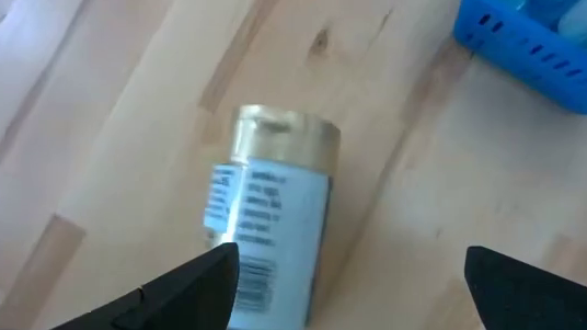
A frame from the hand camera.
**Which lateral direction decreases the gripper's distance from the small jar?**
left

**Is advancing the gripper 90 mm enough to take its fingertips past the small jar?**
yes

